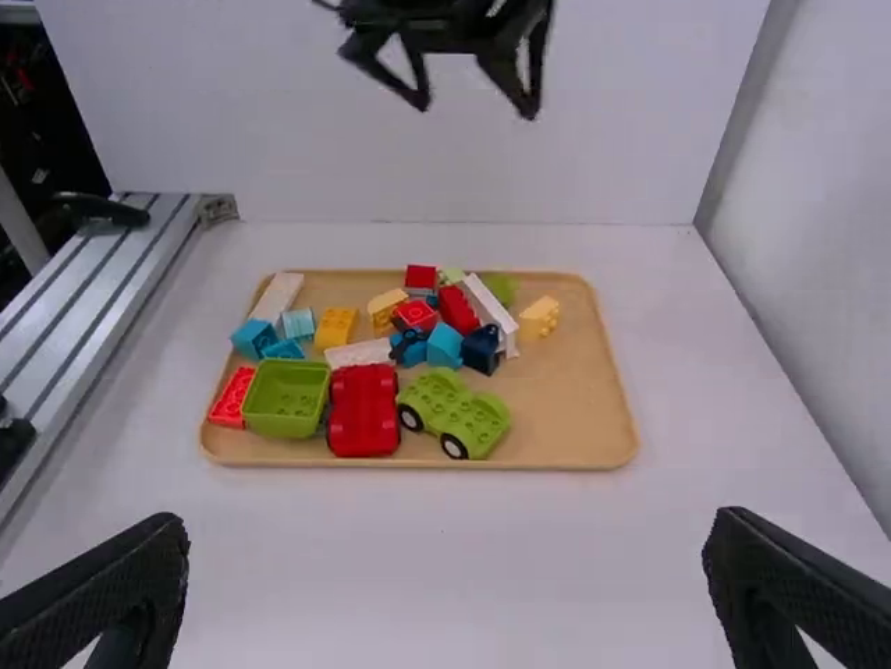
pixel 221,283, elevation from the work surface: 0.0 centimeters.
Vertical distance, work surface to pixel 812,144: 17.1 centimeters.
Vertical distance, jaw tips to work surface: 30.2 centimeters.
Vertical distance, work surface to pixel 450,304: 3.7 centimeters.
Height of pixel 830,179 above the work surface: 15.6 centimeters.
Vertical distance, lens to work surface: 39.2 centimeters.
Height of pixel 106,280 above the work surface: 3.3 centimeters.
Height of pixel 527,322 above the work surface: 2.8 centimeters.
